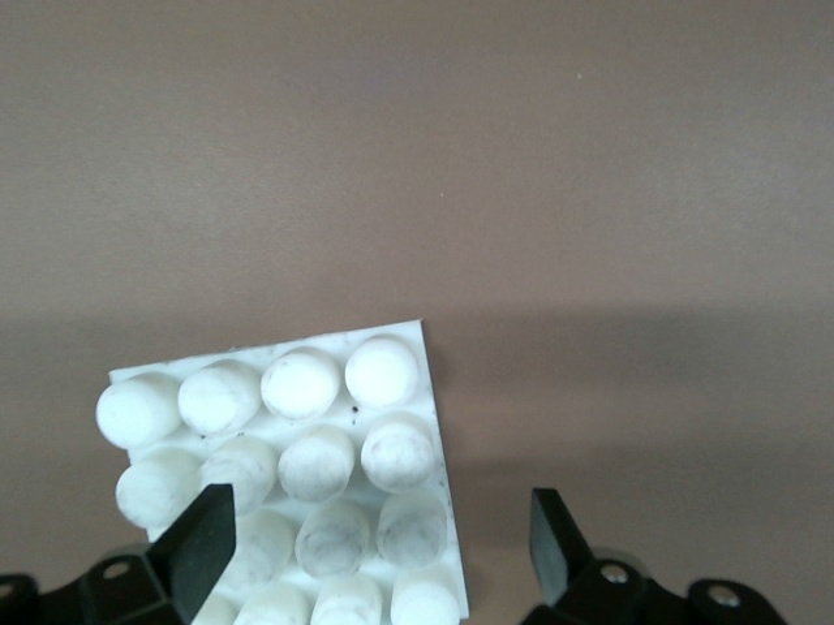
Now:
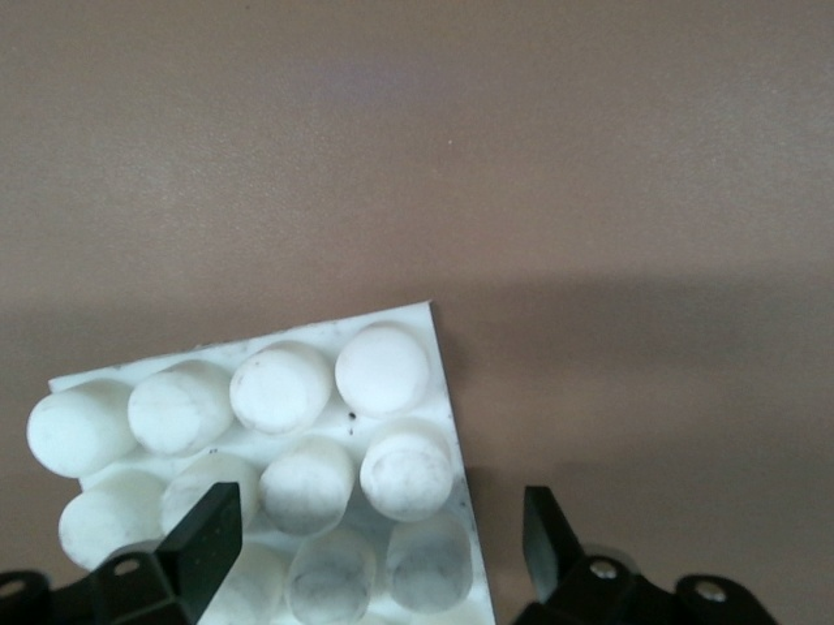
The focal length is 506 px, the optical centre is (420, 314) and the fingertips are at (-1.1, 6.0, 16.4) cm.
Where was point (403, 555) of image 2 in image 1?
[392, 520]
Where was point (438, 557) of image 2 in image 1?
[420, 523]
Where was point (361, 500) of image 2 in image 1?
[360, 476]
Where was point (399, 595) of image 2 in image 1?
[388, 553]
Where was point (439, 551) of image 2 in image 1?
[421, 518]
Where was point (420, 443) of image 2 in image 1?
[409, 431]
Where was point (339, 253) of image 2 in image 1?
[350, 278]
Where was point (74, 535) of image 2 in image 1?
[129, 496]
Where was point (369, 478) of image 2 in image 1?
[368, 457]
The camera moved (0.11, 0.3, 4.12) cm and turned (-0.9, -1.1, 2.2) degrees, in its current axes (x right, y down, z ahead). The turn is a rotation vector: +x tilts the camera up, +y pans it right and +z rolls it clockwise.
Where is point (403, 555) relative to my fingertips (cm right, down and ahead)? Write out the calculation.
Same point in image 1: (392, 520)
Lens distortion: small
Without the rotation = (392, 520) rotated by (0.9, 1.1, -2.2) degrees = (410, 511)
Disparity in y = 511 - 555 = -44 px
Pixels from centre = 511 - 314 = 197 px
Depth = (focal length * move down - pixels from centre * move ahead) / disparity = (506 * 0.3 - 197 * 4.12) / (-44) = (151.8 - 811.64) / (-44) = -659.84 / (-44) = 15.0 cm
Right of the camera = (x - centre x) * depth / focal length = (403 - 420) * 15.0 / 506 = -0.5 cm
Down from the camera = (y - centre y) * depth / focal length = (555 - 314) * 15.0 / 506 = 7.1 cm
Offset = (right, down, depth) - fingertips = (-0.5, 7.1, 15.0) - (-1.1, 6.0, 16.4) = (0.6, 1.1, -1.4) cm
Between the fingers? maybe
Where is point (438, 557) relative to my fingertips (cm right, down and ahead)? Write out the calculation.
Same point in image 1: (420, 523)
Lens distortion: small
Without the rotation = (420, 523) rotated by (0.9, 1.1, -2.2) degrees = (438, 513)
Disparity in y = 513 - 557 = -44 px
Pixels from centre = 513 - 314 = 199 px
Depth = (focal length * move down - pixels from centre * move ahead) / disparity = (506 * 0.3 - 199 * 4.12) / (-44) = (151.8 - 819.88) / (-44) = -668.08 / (-44) = 15.2 cm
Right of the camera = (x - centre x) * depth / focal length = (438 - 420) * 15.2 / 506 = 0.5 cm
Down from the camera = (y - centre y) * depth / focal length = (557 - 314) * 15.2 / 506 = 7.3 cm
Offset = (right, down, depth) - fingertips = (0.5, 7.3, 15.2) - (-1.1, 6.0, 16.4) = (1.6, 1.3, -1.2) cm
Between the fingers? maybe
